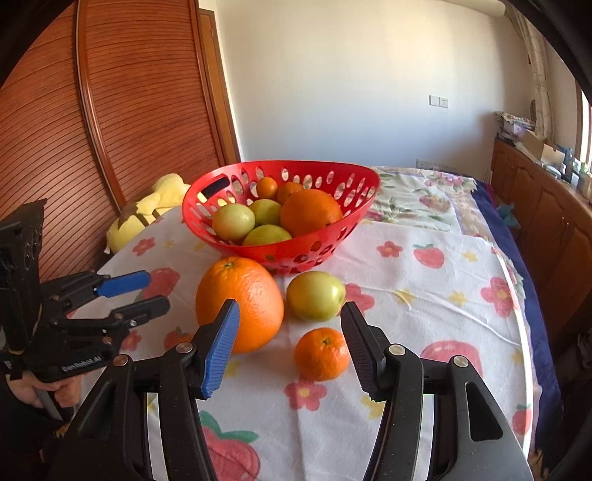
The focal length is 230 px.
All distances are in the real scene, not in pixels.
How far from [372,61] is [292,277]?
194.2 cm

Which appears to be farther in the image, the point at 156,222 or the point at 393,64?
the point at 393,64

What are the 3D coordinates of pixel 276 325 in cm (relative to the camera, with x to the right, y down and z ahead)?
(-1.2, 6.8, 18.4)

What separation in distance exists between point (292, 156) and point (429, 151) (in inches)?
52.07

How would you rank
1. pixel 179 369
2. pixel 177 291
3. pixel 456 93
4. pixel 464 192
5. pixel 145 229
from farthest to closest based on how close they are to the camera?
pixel 456 93 → pixel 464 192 → pixel 145 229 → pixel 177 291 → pixel 179 369

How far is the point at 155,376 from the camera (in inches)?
2.46

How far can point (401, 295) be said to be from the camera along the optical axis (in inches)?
9.13

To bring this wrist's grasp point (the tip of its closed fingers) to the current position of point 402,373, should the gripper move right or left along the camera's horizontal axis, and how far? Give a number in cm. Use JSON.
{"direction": "right", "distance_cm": 3.6}

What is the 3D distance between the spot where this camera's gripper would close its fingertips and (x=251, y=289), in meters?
0.052

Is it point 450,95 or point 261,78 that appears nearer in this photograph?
point 450,95

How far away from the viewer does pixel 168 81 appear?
2.472 ft

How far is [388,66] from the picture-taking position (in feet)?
4.176

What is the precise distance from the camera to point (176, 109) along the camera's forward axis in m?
0.861

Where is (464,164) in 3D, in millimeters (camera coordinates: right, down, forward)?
(1571, -731, 1509)

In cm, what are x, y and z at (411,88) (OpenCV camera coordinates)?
(98.2, -126.6, 132.7)

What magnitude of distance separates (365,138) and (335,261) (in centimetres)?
187.4

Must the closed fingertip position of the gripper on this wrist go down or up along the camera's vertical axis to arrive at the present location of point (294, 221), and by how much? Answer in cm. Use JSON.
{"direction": "up", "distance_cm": 6.5}

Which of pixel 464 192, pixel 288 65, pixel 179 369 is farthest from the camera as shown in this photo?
pixel 288 65

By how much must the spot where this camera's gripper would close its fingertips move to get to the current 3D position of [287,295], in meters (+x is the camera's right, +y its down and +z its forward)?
(-0.003, 0.011, 0.087)

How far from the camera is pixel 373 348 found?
7.7cm

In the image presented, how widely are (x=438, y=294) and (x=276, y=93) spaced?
214.0 centimetres

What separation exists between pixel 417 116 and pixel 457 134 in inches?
15.52

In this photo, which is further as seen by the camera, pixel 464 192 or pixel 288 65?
pixel 288 65

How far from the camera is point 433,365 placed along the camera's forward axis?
0.066 m

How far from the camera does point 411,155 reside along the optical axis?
1.699m

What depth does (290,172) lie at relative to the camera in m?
0.369

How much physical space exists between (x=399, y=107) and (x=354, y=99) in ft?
1.269
